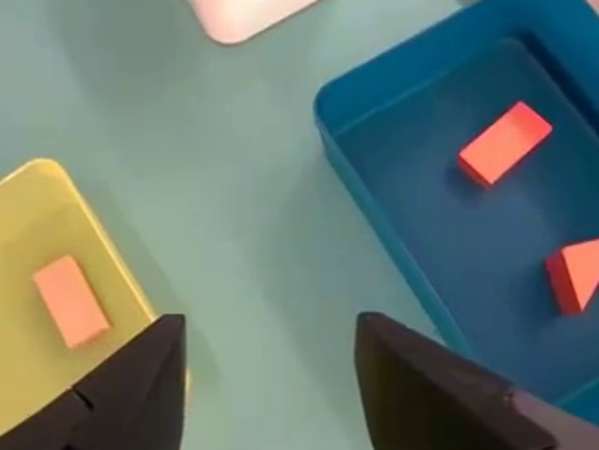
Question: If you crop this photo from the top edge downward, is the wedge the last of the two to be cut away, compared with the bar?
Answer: yes

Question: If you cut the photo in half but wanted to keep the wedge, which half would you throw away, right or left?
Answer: left

